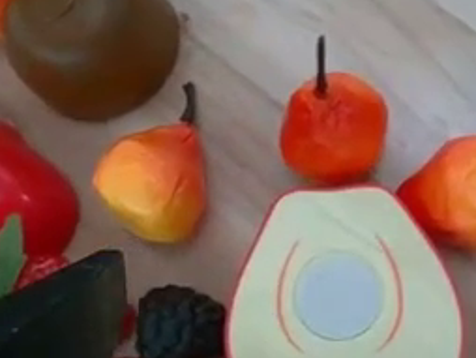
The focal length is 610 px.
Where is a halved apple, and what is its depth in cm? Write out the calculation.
Location: (342, 300)
Edges: (237, 287), (460, 311)
Size in pixels = sqrt((460 - 237)^2 + (311 - 287)^2) = 224 px
Physical size: about 5.4 cm
Distance = focal length * physical size / size in pixels = 610 * 5.4 / 224 = 14.7 cm
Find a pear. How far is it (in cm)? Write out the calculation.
Location: (150, 184)
Edges: (139, 132), (205, 213)
Size in pixels = sqrt((205 - 139)^2 + (213 - 132)^2) = 104 px
Physical size: about 2.9 cm
Distance = focal length * physical size / size in pixels = 610 * 2.9 / 104 = 17.0 cm
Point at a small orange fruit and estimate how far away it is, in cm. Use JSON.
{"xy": [467, 190], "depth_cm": 14.6}
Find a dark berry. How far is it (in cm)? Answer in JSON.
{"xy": [180, 325], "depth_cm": 15.9}
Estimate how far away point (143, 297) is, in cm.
18.1
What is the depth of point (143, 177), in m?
0.16
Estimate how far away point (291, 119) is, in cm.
15.7
